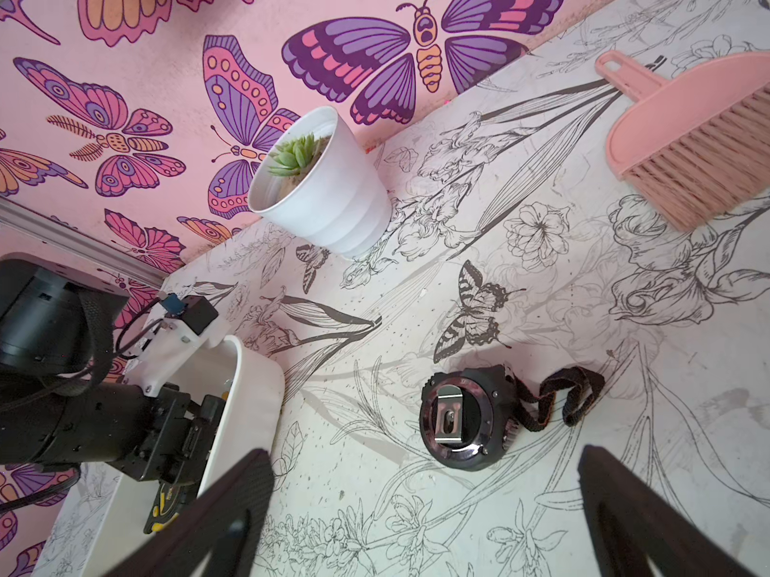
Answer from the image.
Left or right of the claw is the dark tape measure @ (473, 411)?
Going by the photo, right.

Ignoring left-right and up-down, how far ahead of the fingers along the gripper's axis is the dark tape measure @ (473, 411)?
Still 0.086 m.

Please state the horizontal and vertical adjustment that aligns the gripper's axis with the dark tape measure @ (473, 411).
Move 0.029 m right and 0.071 m down.

